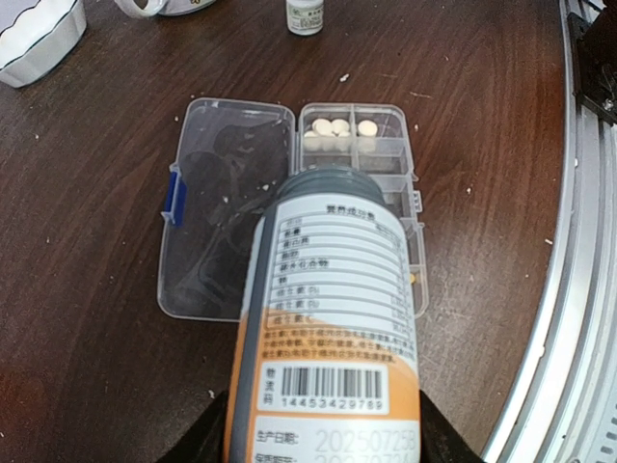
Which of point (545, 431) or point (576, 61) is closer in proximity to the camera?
point (545, 431)

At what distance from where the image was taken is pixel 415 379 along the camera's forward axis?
0.232 ft

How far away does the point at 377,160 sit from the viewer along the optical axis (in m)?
0.18

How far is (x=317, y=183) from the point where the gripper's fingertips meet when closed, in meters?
0.07

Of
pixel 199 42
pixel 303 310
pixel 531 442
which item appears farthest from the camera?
pixel 199 42

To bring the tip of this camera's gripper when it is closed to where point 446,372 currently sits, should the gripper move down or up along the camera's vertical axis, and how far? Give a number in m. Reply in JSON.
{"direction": "down", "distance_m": 0.019}

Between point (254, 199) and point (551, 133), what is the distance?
0.24 meters

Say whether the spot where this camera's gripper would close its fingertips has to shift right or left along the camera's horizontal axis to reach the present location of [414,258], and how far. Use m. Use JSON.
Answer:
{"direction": "right", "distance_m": 0.050}

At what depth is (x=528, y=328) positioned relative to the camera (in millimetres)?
165

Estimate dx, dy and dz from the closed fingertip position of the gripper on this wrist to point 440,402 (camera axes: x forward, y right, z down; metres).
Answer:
(0.061, 0.066, 0.035)

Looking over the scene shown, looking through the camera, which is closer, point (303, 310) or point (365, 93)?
point (303, 310)

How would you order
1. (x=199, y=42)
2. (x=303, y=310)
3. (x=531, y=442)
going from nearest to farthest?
(x=303, y=310)
(x=531, y=442)
(x=199, y=42)

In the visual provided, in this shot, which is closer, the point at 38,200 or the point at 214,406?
the point at 214,406

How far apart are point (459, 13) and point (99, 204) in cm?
36.3

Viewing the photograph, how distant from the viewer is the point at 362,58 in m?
0.22

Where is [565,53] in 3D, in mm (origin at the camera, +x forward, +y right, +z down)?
(245, 275, -208)

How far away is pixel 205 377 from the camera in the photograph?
158 millimetres

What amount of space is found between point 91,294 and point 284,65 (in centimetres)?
21.0

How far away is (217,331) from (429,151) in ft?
0.56

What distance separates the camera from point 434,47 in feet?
0.76

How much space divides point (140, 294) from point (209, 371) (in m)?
0.06

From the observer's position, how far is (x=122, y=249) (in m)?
0.18

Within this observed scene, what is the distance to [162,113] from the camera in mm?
208

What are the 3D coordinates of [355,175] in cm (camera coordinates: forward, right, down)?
(9.7, 1.2, -2.0)

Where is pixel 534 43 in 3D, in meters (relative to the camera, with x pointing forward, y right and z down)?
(0.245, 0.228, -0.207)

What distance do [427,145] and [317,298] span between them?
0.17m

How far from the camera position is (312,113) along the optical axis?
0.620ft
